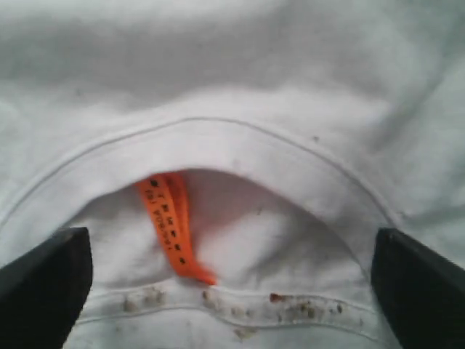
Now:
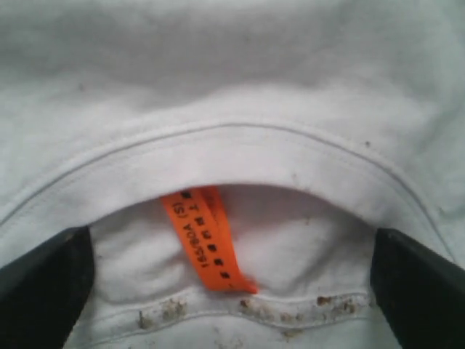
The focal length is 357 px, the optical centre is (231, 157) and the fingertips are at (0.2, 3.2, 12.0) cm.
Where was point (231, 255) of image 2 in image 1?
[187, 241]
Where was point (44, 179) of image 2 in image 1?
[50, 168]
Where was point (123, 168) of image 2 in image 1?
[107, 159]
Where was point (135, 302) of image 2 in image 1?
[122, 285]
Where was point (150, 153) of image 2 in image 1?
[129, 146]
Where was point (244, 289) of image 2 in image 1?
[201, 278]
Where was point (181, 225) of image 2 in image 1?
[152, 209]
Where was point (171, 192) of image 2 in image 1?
[144, 178]
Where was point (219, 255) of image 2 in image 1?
[179, 240]
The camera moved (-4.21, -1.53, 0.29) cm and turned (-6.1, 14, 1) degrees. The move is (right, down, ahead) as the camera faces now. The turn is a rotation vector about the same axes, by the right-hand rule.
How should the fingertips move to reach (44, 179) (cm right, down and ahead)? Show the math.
Match in image 1: (50, 168)
Lens distortion: small
Without the rotation = (50, 168) rotated by (6.1, -14, -1) degrees = (-79, 133)
Parallax in x = -79 - 44 = -123 px
Pixels from centre = -79 - 231 = -310 px
Depth = (focal length * move right - pixels from centre * move ahead) / parallax = (357 * (-4.21) - (-310) * 0.29) / (-123) = (-1502.97 - (-89.9)) / (-123) = -1413.07 / (-123) = 11.5 cm
Right of the camera = (x - centre x) * depth / focal length = (44 - 231) * 11.5 / 357 = -6.0 cm
Down from the camera = (y - centre y) * depth / focal length = (179 - 157) * 11.5 / 357 = 0.7 cm
Offset = (right, down, depth) - fingertips = (-6.0, 0.7, 11.5) - (0.2, 3.2, 12.0) = (-6.2, -2.5, -0.5) cm
Between the fingers? no
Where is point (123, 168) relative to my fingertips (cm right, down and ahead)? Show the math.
Match in image 1: (107, 159)
Lens distortion: small
Without the rotation = (107, 159) rotated by (6.1, -14, -1) degrees = (-4, 122)
Parallax in x = -4 - 123 = -127 px
Pixels from centre = -4 - 231 = -235 px
Depth = (focal length * move right - pixels from centre * move ahead) / parallax = (357 * (-4.21) - (-235) * 0.29) / (-127) = (-1502.97 - (-68.15)) / (-127) = -1434.82 / (-127) = 11.3 cm
Right of the camera = (x - centre x) * depth / focal length = (123 - 231) * 11.3 / 357 = -3.4 cm
Down from the camera = (y - centre y) * depth / focal length = (168 - 157) * 11.3 / 357 = 0.3 cm
Offset = (right, down, depth) - fingertips = (-3.4, 0.3, 11.3) - (0.2, 3.2, 12.0) = (-3.6, -2.9, -0.7) cm
Between the fingers? no
